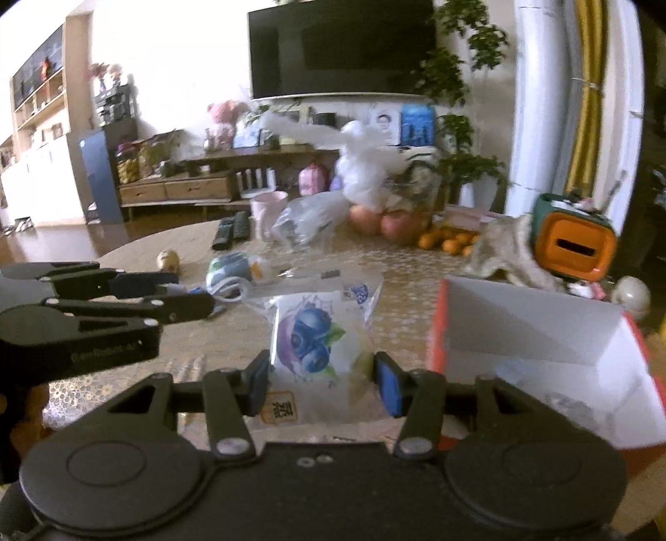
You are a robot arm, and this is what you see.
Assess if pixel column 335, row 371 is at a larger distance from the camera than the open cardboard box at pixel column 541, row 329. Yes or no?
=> No
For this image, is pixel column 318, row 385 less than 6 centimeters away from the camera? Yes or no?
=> No
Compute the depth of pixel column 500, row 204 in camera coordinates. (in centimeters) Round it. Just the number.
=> 165
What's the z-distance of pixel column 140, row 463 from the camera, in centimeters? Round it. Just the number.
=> 4
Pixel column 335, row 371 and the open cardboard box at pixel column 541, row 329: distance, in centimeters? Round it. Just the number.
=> 35
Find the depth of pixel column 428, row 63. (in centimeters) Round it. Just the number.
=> 132
